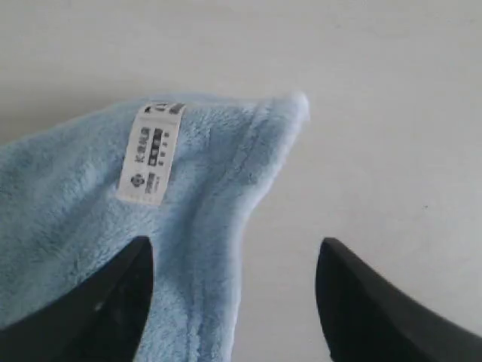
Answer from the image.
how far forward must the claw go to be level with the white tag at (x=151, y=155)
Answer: around 8.9 centimetres
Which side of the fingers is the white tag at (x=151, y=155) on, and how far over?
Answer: 4.6 centimetres left
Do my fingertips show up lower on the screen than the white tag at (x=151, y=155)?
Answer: yes
